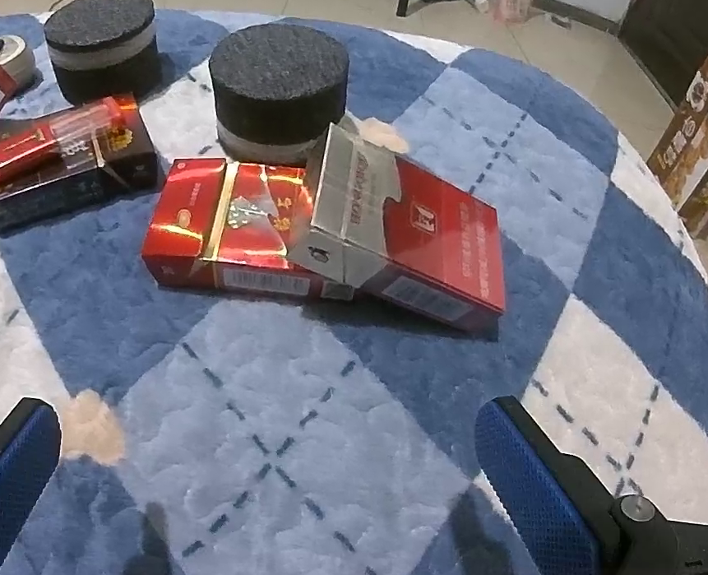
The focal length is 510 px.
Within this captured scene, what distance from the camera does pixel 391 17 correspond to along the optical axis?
1.504 metres

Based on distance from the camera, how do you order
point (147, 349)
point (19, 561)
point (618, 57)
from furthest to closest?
point (618, 57), point (147, 349), point (19, 561)

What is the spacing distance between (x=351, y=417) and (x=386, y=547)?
0.051 m

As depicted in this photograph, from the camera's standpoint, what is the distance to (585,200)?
279 mm

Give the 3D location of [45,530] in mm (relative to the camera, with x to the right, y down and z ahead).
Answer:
(-106, 90, 147)

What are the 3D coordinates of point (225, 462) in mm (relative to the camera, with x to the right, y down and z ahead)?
(-44, 64, 175)

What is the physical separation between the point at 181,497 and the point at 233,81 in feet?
0.584

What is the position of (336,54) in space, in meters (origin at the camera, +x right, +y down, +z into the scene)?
(-0.005, -0.113, 0.236)

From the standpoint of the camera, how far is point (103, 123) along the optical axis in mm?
221

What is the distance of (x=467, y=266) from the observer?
20.2cm

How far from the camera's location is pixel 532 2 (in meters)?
1.809

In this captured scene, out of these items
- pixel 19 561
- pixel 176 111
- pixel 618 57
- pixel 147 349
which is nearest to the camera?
pixel 19 561

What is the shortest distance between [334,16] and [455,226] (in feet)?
4.822

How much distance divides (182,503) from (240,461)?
1.04 inches

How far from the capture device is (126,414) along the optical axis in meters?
0.178

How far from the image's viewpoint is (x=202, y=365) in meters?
0.194

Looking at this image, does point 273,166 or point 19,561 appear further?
point 273,166

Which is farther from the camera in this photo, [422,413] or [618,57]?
[618,57]

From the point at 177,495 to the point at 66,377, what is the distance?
0.067 metres

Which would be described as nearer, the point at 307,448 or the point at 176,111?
the point at 307,448

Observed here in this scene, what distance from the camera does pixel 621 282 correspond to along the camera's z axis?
0.818 ft

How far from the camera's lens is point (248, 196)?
0.215 m

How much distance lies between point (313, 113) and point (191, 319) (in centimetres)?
10.8
